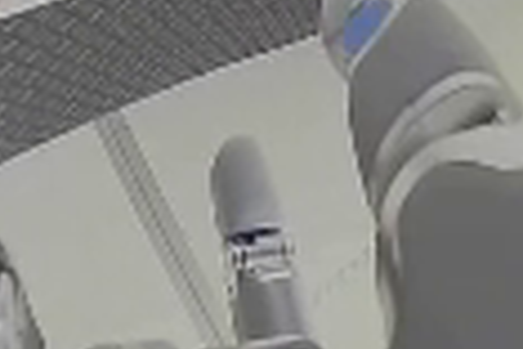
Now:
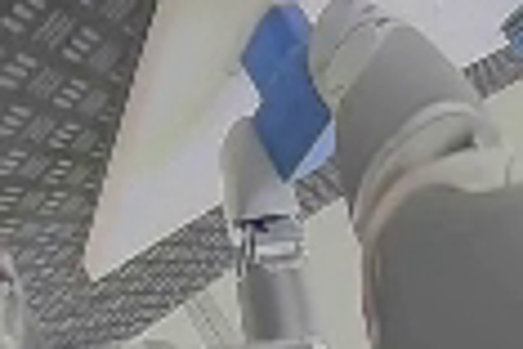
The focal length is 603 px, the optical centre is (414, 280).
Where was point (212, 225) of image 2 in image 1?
[130, 16]
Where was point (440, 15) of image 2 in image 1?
out of view
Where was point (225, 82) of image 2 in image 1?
out of view
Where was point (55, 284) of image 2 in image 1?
out of view
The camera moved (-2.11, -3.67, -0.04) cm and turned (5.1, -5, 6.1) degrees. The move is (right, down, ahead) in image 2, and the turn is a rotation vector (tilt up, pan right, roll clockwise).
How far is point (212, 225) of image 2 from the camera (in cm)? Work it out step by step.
Same point in image 1: (130, 16)
Lens distortion: too large to triangulate
Depth by eye ≈ 24.1 cm
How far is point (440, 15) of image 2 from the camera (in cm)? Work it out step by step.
Same point in image 1: out of view, so can't triangulate
Depth by eye ≈ 21.4 cm
